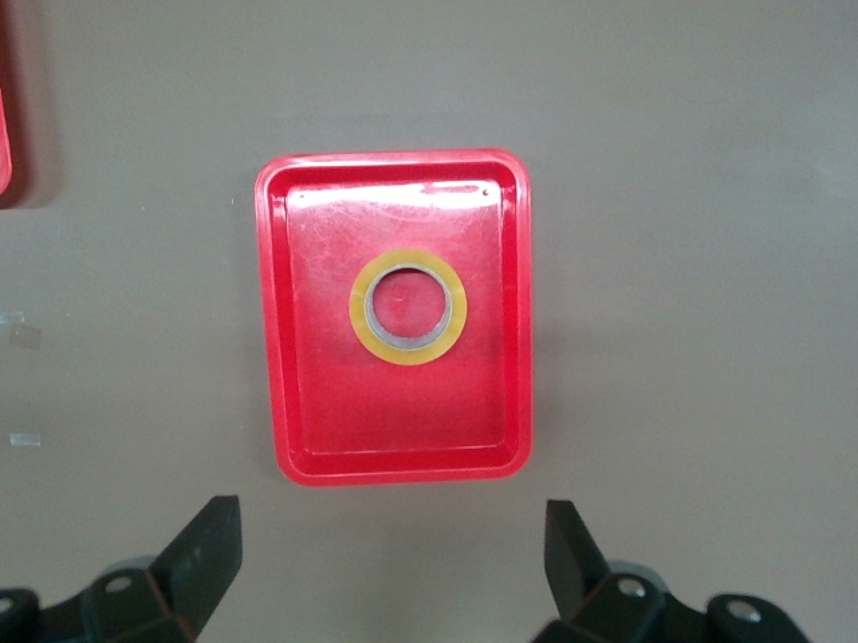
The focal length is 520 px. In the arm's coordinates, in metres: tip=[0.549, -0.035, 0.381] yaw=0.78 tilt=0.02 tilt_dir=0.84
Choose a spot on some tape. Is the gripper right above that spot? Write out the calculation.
Tape: pixel (409, 351)
Where the gripper would land: (410, 343)
Offset right in the picture ≈ -0.001 m
Offset up in the picture ≈ -0.006 m
Picture right, in the arm's axes = (cos(yaw), sin(yaw)) = (cos(0.78), sin(0.78)) = (0.711, 0.703)
Picture up, in the arm's axes = (-sin(yaw), cos(yaw)) = (-0.703, 0.711)
Move = offset right * picture right + offset up * picture up = -0.001 * (0.711, 0.703) + (-0.006) * (-0.703, 0.711) = (0.004, -0.005) m
Goal = tip + move = (0.549, -0.035) + (0.004, -0.005) = (0.553, -0.040) m
Distance to move = sqrt(0.004^2 + (-0.005)^2) = 0.006 m
Lined up (within 0.02 m)? 0.006 < 0.02, so yes
